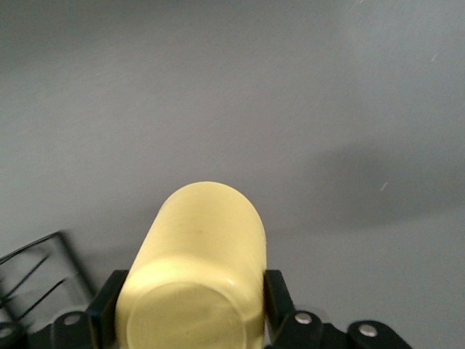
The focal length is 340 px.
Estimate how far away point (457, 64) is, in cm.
29.2
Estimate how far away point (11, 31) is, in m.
0.36
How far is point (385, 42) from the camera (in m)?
0.30
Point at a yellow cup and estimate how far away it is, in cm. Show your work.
Location: (189, 320)
Opposite edges: (126, 280), (262, 280)
Apparent size = 262 − 126 = 136 px
Actual size ≈ 5.3 cm
Distance from the camera = focal length × actual size ÷ apparent size = 340 × 5.3 ÷ 136 = 13.2 cm
